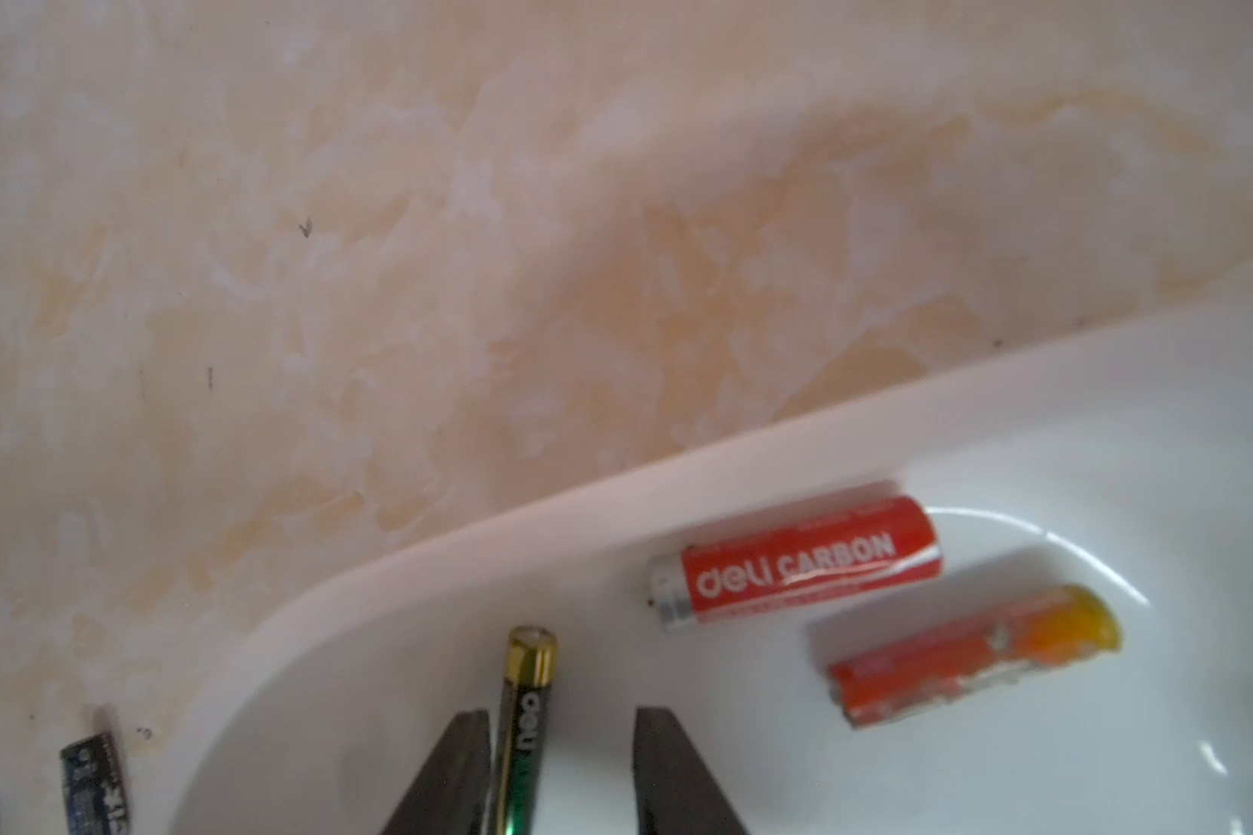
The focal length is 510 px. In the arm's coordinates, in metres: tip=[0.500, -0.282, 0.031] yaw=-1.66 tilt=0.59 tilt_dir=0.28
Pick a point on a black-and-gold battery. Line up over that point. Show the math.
Black-and-gold battery: pixel (523, 738)
Where the gripper would land: (577, 698)
Gap right in the image: about -0.010 m
Gap up in the image: about -0.005 m
Image right, in the arm's axes = (cos(yaw), sin(yaw)) = (cos(-1.66), sin(-1.66)) = (-0.089, -0.996)
Image up, in the arm's axes = (-sin(yaw), cos(yaw)) = (0.996, -0.089)
Move = gap right * image right + gap up * image up = -0.010 * (-0.089, -0.996) + (-0.005) * (0.996, -0.089) = (-0.004, 0.010) m
New position = tip + move = (0.500, -0.282) + (-0.004, 0.010) = (0.496, -0.272) m
Distance to move = sqrt((-0.004)^2 + 0.010^2) = 0.011 m
Lined up before the move (within 0.02 m)? 0.011 < 0.02, so yes
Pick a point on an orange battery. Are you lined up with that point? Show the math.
Orange battery: pixel (972, 655)
Where the gripper would land: (577, 698)
Gap right in the image: about 0.072 m
Gap up in the image: about 0.015 m
Image right, in the arm's axes = (cos(yaw), sin(yaw)) = (cos(-1.66), sin(-1.66)) = (-0.089, -0.996)
Image up, in the arm's axes = (-sin(yaw), cos(yaw)) = (0.996, -0.089)
Move = gap right * image right + gap up * image up = 0.072 * (-0.089, -0.996) + 0.015 * (0.996, -0.089) = (0.009, -0.073) m
New position = tip + move = (0.500, -0.282) + (0.009, -0.073) = (0.509, -0.355) m
Distance to move = sqrt(0.009^2 + (-0.073)^2) = 0.074 m
Lined up (within 0.02 m)? 0.074 >= 0.02, so no
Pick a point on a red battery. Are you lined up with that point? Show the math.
Red battery: pixel (797, 563)
Where the gripper would land: (577, 698)
Gap right in the image: about 0.044 m
Gap up in the image: about 0.030 m
Image right, in the arm's axes = (cos(yaw), sin(yaw)) = (cos(-1.66), sin(-1.66)) = (-0.089, -0.996)
Image up, in the arm's axes = (-sin(yaw), cos(yaw)) = (0.996, -0.089)
Move = gap right * image right + gap up * image up = 0.044 * (-0.089, -0.996) + 0.030 * (0.996, -0.089) = (0.026, -0.046) m
New position = tip + move = (0.500, -0.282) + (0.026, -0.046) = (0.526, -0.328) m
Distance to move = sqrt(0.026^2 + (-0.046)^2) = 0.053 m
Lined up (within 0.02 m)? 0.053 >= 0.02, so no
